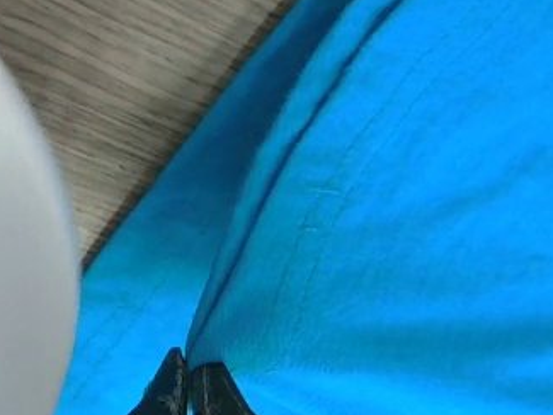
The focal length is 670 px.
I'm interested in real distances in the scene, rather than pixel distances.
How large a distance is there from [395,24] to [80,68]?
7.5 centimetres

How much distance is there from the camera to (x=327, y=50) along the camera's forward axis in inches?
6.49

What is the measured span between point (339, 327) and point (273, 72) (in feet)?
0.257

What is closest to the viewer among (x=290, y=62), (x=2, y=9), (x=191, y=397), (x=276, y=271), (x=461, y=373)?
(x=191, y=397)

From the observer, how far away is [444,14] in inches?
6.65

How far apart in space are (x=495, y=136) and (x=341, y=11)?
0.186ft

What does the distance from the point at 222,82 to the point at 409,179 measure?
0.190ft

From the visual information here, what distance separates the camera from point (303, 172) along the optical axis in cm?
17.8

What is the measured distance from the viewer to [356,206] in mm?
185

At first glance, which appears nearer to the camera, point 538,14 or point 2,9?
point 2,9

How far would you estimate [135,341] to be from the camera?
0.190m

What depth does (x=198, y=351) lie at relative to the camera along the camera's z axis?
0.183 metres

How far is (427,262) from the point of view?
7.87 inches

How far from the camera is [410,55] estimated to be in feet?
0.564

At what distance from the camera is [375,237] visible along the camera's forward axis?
0.626 ft

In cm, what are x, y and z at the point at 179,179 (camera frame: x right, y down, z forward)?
(-2.5, -0.7, 17.1)

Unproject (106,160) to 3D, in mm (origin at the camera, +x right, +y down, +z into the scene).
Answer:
(-43, -12, 166)

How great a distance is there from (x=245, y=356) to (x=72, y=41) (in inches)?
4.00

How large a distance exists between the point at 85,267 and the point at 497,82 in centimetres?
11.8

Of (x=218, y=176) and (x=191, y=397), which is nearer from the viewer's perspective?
(x=191, y=397)

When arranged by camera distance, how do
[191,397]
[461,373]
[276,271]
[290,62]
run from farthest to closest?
[461,373]
[276,271]
[290,62]
[191,397]

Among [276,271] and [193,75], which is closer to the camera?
[193,75]

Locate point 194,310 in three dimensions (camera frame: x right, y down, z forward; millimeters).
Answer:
(-24, 30, 190)
